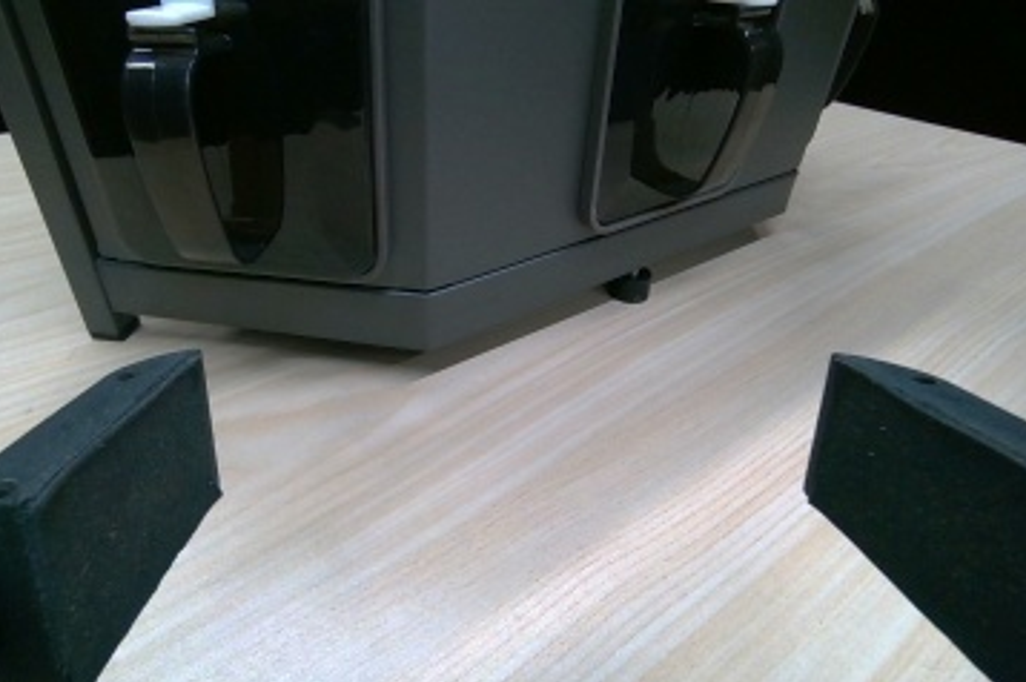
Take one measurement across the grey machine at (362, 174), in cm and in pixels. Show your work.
Actual size ≈ 36.2 cm
Opposite edges: (27, 174), (795, 174)
Apparent size = 795 - 27 = 768 px
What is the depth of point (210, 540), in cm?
18.1
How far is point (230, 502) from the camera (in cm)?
19.3
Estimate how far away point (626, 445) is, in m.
0.224
